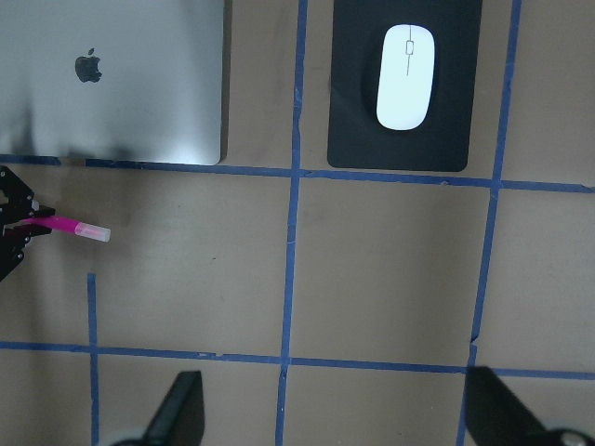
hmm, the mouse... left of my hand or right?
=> right
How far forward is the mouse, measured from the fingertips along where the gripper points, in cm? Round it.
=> 34
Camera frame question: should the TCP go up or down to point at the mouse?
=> up
